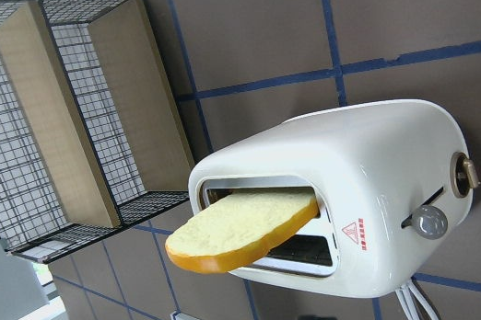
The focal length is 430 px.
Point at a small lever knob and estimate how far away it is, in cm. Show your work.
Location: (428, 220)
Endpoints: (411, 222), (447, 222)
Size in the image = 447 - 411 = 36 px
Real size ≈ 2.3 cm
Distance = focal length × real size / size in the image = 430 × 2.3 / 36 = 27.5 cm
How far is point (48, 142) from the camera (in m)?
0.601
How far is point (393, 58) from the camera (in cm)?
41.1
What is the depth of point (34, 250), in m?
0.581
